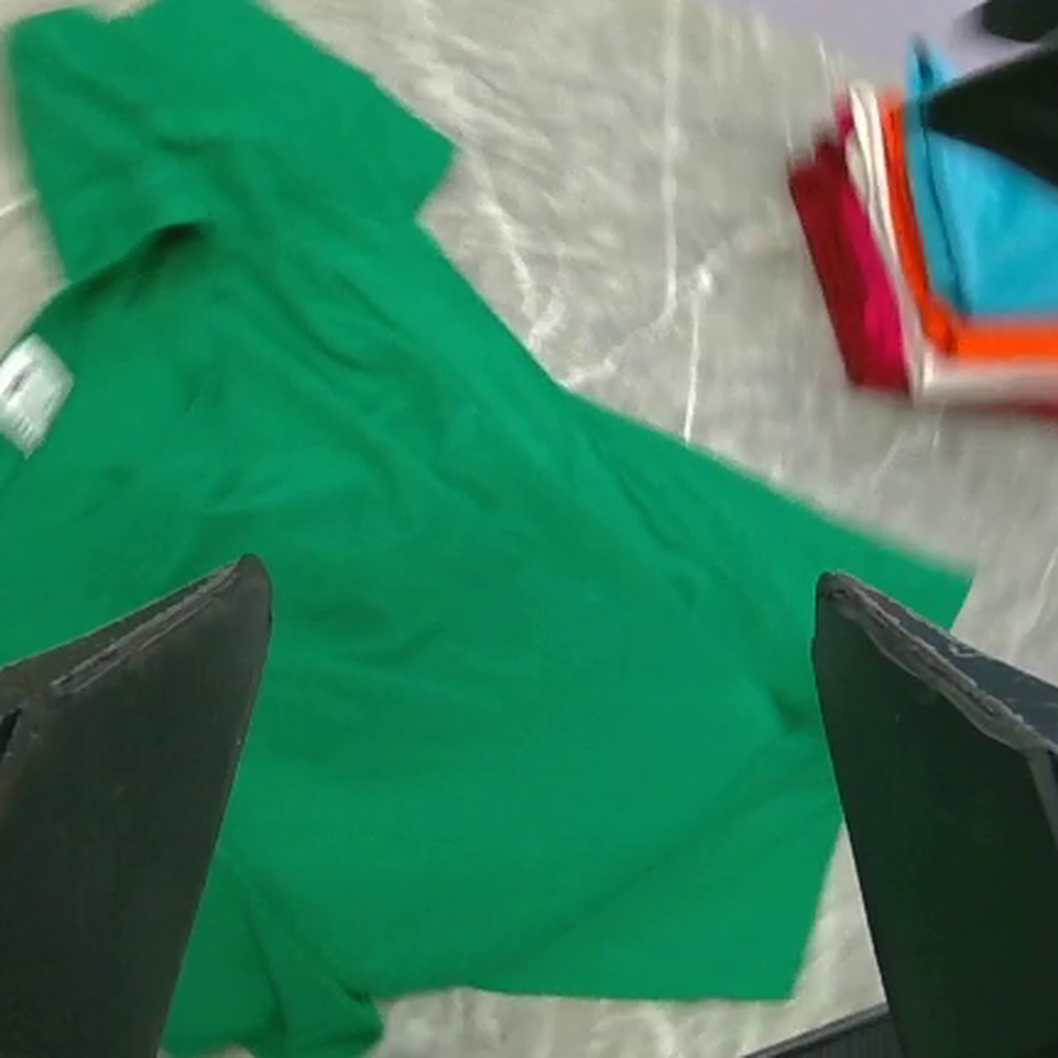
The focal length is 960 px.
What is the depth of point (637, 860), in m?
0.44
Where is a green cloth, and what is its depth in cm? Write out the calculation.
Position in the image: (535, 770)
Opposite edges: (19, 349), (783, 993)
Apparent size = √((783 - 19)² + (993 - 349)²) = 999 px
True size ≈ 44.7 cm
Depth = focal length · true size / apparent size = 960 · 44.7 / 999 = 43.0 cm
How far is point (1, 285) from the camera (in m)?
0.39
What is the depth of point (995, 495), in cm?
70.3
